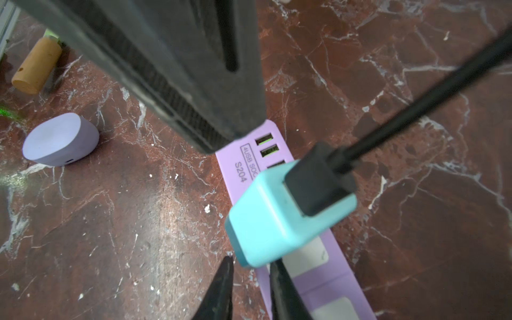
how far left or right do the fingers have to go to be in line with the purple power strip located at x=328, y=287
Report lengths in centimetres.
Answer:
right: 3.9
